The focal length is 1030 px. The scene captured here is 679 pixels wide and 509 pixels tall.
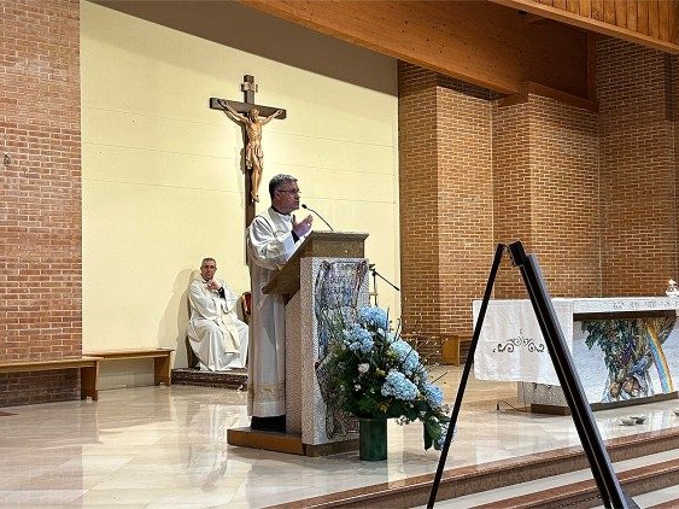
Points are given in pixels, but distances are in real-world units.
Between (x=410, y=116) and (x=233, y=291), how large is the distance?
3565 millimetres

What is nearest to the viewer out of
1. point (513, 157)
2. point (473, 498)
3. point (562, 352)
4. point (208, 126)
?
point (562, 352)

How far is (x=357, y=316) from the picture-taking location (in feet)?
19.0

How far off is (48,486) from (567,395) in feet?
9.81

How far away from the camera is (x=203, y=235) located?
1155cm

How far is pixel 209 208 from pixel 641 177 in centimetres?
624

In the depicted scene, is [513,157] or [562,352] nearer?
[562,352]

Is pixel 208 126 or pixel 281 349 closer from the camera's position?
pixel 281 349

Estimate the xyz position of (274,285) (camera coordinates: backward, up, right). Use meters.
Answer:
(-6.02, -0.18, -0.38)

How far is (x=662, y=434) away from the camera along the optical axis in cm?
655

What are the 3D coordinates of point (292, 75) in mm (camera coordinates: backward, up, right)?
(-12420, 2161, -567)

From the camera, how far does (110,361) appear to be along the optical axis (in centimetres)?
1058

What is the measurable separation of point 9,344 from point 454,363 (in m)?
5.86

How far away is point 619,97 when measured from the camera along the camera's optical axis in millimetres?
14469

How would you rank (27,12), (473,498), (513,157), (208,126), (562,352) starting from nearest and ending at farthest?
(562,352), (473,498), (27,12), (208,126), (513,157)

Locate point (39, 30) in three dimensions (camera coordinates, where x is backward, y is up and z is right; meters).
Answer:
(-9.50, 2.06, -2.77)

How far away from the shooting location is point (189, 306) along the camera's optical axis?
1134 centimetres

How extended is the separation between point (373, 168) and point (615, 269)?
3852mm

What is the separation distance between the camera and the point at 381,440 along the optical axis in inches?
226

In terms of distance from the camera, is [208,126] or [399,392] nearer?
[399,392]

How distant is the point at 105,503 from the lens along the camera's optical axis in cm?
470

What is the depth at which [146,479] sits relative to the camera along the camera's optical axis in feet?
17.4

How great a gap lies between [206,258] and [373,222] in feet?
9.08
